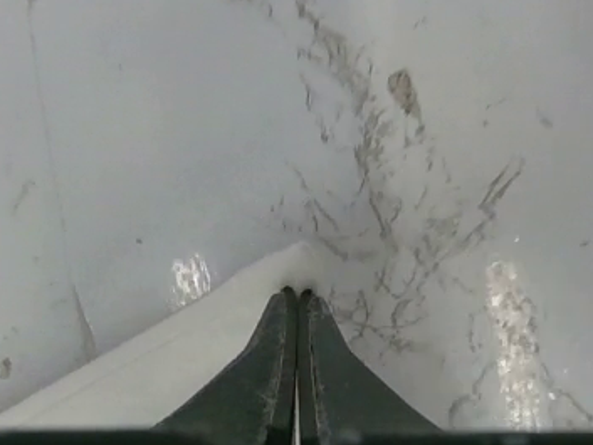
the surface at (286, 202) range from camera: 19.9 cm
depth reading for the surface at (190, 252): 20.4 cm
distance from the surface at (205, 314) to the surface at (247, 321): 1.3 cm
